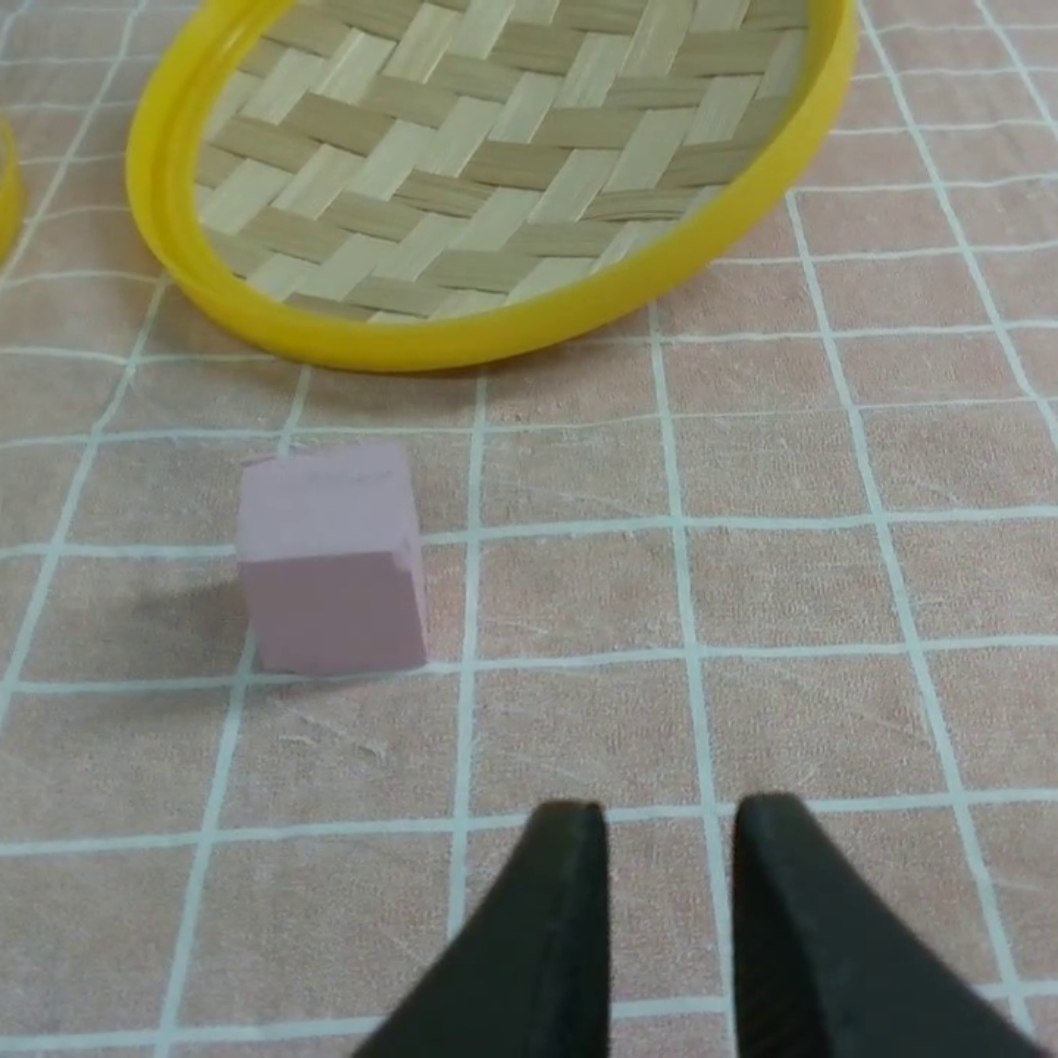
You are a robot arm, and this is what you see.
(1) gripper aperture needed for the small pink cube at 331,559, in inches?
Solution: ~1.4 inches.
